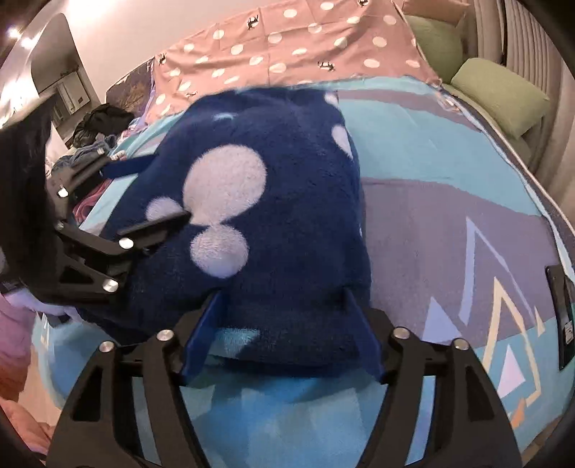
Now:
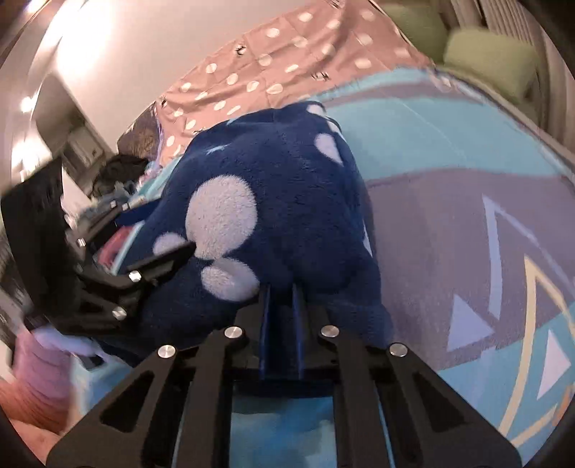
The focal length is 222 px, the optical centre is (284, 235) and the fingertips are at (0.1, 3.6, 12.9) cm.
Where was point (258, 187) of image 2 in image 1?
[270, 161]
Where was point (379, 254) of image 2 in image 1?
[368, 247]
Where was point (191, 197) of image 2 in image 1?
[193, 162]
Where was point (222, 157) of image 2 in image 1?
[233, 126]
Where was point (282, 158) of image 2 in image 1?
[297, 139]
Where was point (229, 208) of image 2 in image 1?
[236, 178]
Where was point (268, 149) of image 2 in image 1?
[284, 127]
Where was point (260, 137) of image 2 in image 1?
[274, 114]
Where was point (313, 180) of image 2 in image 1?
[326, 167]
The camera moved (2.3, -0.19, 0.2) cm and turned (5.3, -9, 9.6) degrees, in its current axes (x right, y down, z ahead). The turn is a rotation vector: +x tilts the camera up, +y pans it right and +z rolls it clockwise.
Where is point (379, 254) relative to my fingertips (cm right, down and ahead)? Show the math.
In image 1: (368, 247)
Lens distortion: small
With the camera's turn undone = (368, 247) rotated by (-5.3, 9, -9.6) degrees = (414, 251)
Disparity in x = 414 − 379 = 35 px
Pixels from centre = 414 − 284 = 130 px
Depth = (focal length × move right − pixels from centre × move ahead) / disparity = (222 × 2.3 − 130 × 0.2) / 35 = (510.6 − 26) / 35 = 484.6 / 35 = 13.8 cm
Right of the camera ≈ 6.4 cm
Down from the camera ≈ 1.3 cm
Offset = (right, down, depth) − fingertips = (6.4, 1.3, 13.8) − (0.1, 3.6, 12.9) = (6.3, -2.3, 0.9) cm
Between the fingers? no
